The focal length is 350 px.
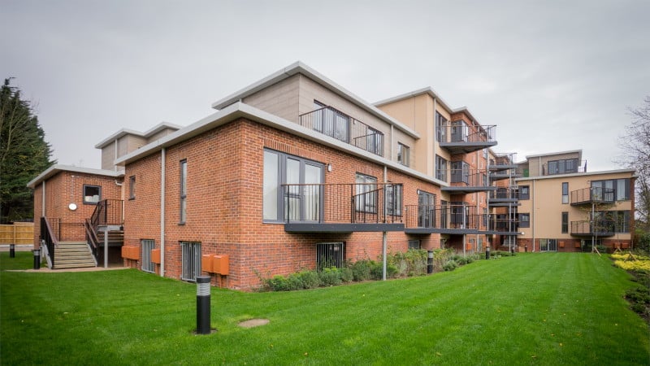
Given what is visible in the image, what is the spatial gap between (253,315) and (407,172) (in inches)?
502

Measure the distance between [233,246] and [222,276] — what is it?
0.96 m

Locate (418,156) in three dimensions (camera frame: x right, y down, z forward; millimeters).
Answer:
(6187, -1756, 23422)

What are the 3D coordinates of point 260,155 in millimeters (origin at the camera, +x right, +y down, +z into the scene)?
(-1709, -720, 9320)

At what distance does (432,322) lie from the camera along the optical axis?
234 inches

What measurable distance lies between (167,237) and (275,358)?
8585 mm

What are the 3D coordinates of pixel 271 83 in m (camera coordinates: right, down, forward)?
(-2.38, -4.46, 15.77)

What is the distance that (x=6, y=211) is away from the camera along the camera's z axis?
3500 cm

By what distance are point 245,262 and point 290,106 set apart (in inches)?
322

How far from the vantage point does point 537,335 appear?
213 inches

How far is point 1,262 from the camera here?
14.9m

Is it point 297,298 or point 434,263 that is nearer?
point 297,298

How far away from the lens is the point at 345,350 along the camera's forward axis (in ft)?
15.1

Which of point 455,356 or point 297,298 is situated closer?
point 455,356

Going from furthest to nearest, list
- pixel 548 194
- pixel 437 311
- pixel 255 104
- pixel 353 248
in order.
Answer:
1. pixel 548 194
2. pixel 255 104
3. pixel 353 248
4. pixel 437 311

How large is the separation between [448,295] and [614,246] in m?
32.2

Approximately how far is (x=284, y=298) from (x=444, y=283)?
4.97 meters

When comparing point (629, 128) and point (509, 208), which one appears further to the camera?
point (509, 208)

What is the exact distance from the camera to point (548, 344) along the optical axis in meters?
5.05

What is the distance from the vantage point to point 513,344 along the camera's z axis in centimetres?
500

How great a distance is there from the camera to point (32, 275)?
35.3 feet

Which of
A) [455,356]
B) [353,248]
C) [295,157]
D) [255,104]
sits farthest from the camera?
[255,104]

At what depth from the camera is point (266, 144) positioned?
31.2 ft
